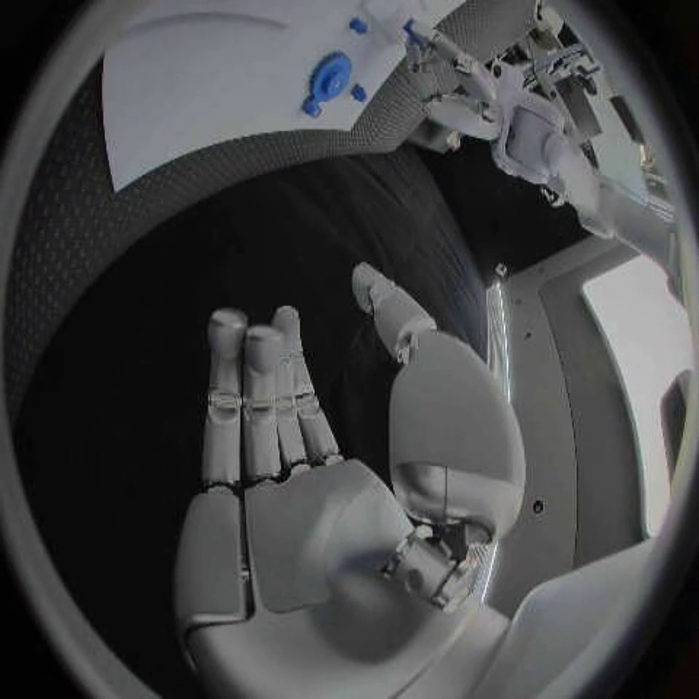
Q1. Is it the case that the surface at 258,171 is closer to the camera than the surface at 204,184? Reply YES or NO.
A1. NO.

Q2. Estimate the camera's range to the surface at 194,195. (in centimetres)
A2. 17.1 cm.

Q3. Tell me the distance from the viewpoint to the surface at 324,149. (in centimetres)
A3. 31.6 cm.

Q4. Give me the depth of the surface at 287,155. (in centimetres)
A4. 25.4 cm.

